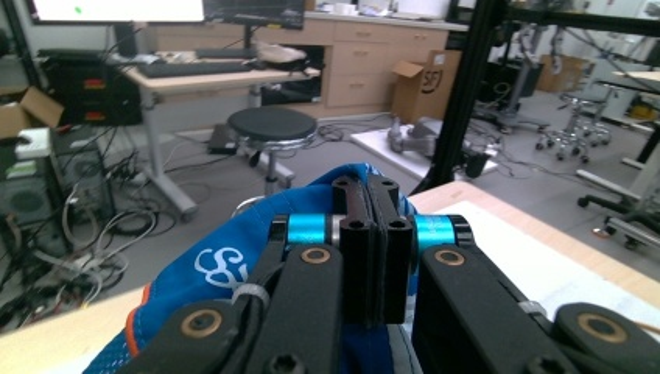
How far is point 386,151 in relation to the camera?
245.1cm

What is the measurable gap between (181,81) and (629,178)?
315.3 centimetres

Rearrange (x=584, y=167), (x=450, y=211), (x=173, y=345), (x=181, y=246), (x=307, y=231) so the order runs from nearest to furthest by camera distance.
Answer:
(x=173, y=345)
(x=307, y=231)
(x=450, y=211)
(x=181, y=246)
(x=584, y=167)

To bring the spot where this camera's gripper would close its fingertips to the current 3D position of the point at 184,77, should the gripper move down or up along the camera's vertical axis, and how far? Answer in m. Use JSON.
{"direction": "up", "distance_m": 0.435}

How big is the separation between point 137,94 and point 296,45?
1.209 m

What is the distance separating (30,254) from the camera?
115.6cm

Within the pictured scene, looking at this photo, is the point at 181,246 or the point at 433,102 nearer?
the point at 181,246

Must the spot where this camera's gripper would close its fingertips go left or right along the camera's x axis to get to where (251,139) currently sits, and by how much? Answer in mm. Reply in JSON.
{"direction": "left", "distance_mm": 261}

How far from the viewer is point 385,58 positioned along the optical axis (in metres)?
3.095

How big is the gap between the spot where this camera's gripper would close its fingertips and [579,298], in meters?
0.524

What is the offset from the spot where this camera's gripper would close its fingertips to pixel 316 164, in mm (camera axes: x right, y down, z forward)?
(-97, -154, 2098)

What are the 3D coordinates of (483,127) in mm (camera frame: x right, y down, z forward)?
(1499, -586, 3296)

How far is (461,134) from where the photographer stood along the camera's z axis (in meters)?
1.431

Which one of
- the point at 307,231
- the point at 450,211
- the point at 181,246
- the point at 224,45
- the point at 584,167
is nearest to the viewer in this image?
the point at 307,231

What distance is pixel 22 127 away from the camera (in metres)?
1.812

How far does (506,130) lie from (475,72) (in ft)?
7.580

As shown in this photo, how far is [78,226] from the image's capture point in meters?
1.427

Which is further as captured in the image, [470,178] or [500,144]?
[500,144]

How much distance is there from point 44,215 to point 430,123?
2166 mm

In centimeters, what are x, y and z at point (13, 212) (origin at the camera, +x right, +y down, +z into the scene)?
(-108.2, 8.8, 114.5)

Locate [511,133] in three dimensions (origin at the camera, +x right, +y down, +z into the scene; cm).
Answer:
(173.9, -51.5, 322.9)

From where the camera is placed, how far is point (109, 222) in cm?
147.0

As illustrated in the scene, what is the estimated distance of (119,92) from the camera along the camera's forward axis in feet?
7.608

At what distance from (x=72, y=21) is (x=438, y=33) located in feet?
9.892

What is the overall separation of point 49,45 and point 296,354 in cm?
307.8

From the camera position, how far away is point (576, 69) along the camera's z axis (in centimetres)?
408.2
